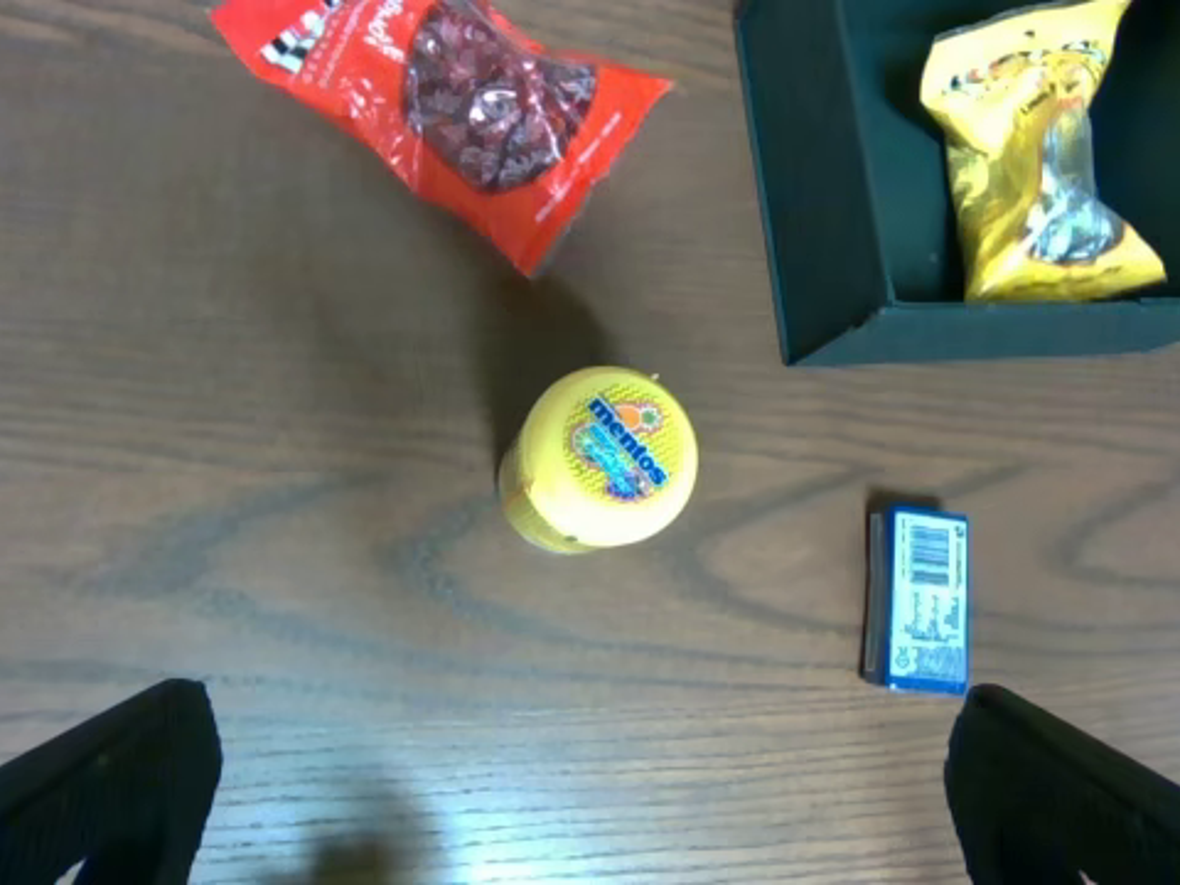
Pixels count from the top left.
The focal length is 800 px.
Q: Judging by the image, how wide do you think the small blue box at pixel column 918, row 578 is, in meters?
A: 0.040 m.
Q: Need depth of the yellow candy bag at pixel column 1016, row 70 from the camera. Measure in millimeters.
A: 360 mm.
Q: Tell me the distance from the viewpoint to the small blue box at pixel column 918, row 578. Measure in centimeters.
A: 33.5 cm.
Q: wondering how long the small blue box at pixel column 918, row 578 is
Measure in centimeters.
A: 7.4 cm.
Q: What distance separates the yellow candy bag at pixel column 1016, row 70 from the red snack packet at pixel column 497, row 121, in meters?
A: 0.238 m.
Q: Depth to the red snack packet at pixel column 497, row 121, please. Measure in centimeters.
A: 32.7 cm.
